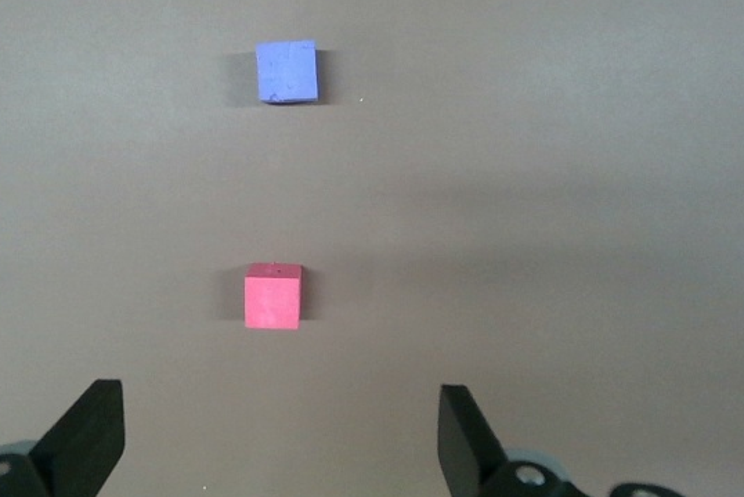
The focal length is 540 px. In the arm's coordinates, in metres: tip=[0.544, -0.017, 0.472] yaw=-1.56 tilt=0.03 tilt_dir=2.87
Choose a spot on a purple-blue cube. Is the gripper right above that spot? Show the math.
Purple-blue cube: at (288, 64)
Going straight down, the gripper lands at: (310, 218)
Error right in the image ≈ -0.017 m
Error up in the image ≈ 0.170 m
Image right, in the arm's axes = (cos(yaw), sin(yaw)) = (cos(-1.56), sin(-1.56)) = (0.011, -1.000)
Image up, in the arm's axes = (-sin(yaw), cos(yaw)) = (1.000, 0.011)
Move = error right × image right + error up × image up = -0.017 × (0.011, -1.000) + 0.170 × (1.000, 0.011) = (0.170, 0.019) m
Target = tip + move = (0.544, -0.017) + (0.170, 0.019) = (0.714, 0.002) m
Length of the move = √(0.170² + 0.019²) = 0.171 m
Lined up (within 0.02 m)? 0.171 ≥ 0.02, so no
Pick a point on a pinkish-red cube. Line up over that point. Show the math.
Pinkish-red cube: at (273, 285)
Going straight down, the gripper lands at: (310, 218)
Error right in the image ≈ -0.042 m
Error up in the image ≈ -0.067 m
Image right, in the arm's axes = (cos(yaw), sin(yaw)) = (cos(-1.56), sin(-1.56)) = (0.011, -1.000)
Image up, in the arm's axes = (-sin(yaw), cos(yaw)) = (1.000, 0.011)
Move = error right × image right + error up × image up = -0.042 × (0.011, -1.000) + (-0.067) × (1.000, 0.011) = (-0.067, 0.041) m
Target = tip + move = (0.544, -0.017) + (-0.067, 0.041) = (0.477, 0.024) m
Length of the move = √((-0.067)² + 0.041²) = 0.079 m
Lined up before the move (within 0.02 m)? 0.079 ≥ 0.02, so no
